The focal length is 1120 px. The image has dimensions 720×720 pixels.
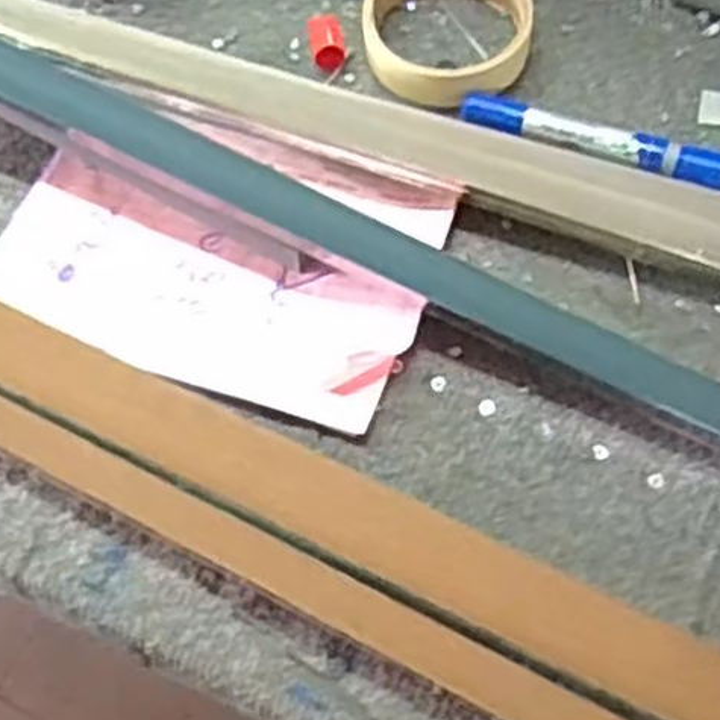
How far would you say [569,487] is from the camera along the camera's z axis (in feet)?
1.546

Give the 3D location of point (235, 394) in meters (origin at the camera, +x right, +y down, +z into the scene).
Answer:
(-0.055, 0.016, 0.496)

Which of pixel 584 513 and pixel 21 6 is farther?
pixel 21 6

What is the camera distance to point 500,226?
0.532 metres

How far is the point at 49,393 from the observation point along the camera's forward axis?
1.604 feet

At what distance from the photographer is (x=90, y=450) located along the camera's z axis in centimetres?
46.8

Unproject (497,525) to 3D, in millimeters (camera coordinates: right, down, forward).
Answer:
(58, 69, 463)

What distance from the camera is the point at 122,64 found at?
55.2 centimetres

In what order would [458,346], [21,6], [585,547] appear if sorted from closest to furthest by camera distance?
[585,547]
[458,346]
[21,6]

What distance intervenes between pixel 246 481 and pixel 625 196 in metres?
0.218

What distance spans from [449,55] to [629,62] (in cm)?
9.3

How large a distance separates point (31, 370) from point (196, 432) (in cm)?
8.4

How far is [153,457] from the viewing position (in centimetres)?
46.8

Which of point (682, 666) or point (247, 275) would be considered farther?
point (247, 275)

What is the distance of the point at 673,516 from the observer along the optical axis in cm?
46.4

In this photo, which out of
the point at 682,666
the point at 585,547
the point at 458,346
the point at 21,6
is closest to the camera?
the point at 682,666

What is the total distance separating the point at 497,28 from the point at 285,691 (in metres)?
0.355

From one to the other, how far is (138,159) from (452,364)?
0.625 ft

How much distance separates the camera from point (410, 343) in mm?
499

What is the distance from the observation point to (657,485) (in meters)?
0.470

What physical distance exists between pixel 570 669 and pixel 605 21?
1.121ft

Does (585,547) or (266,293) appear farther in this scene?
(266,293)

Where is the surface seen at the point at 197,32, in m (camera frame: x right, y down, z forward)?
(-0.086, -0.173, 0.601)
